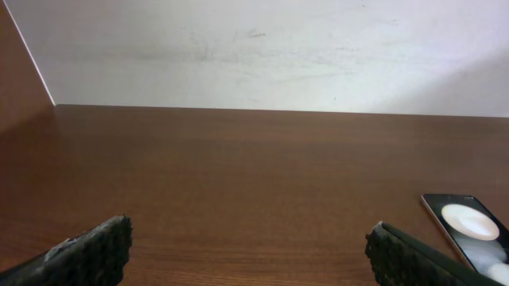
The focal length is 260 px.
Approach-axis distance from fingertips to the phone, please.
14.9 cm.
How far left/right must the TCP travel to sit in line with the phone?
25.5 cm right.
